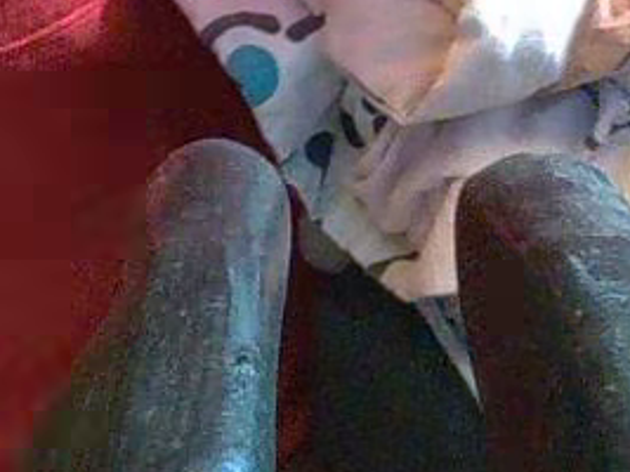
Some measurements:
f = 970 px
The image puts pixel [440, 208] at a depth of 370 mm.
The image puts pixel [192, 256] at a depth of 76 mm.
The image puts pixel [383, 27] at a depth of 355 mm.
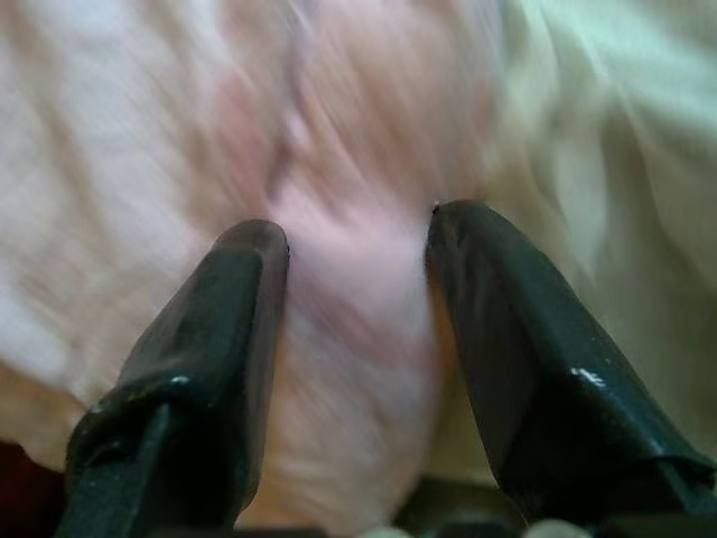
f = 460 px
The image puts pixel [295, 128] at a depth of 94 mm.
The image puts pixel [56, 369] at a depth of 119 mm.
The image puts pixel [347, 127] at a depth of 93 mm.
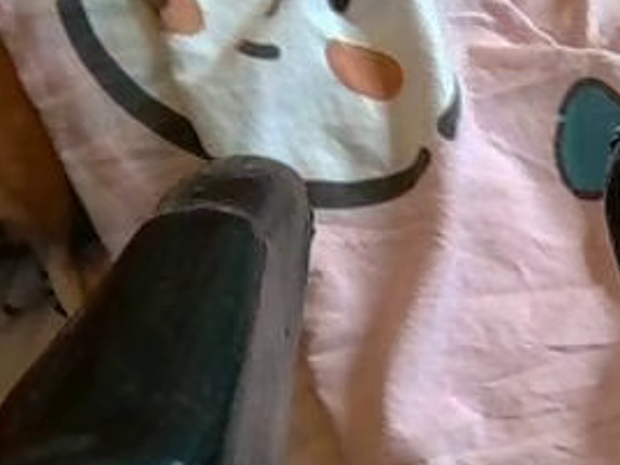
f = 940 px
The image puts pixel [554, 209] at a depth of 351 mm.
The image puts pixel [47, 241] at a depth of 363 mm.
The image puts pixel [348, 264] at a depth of 327 mm.
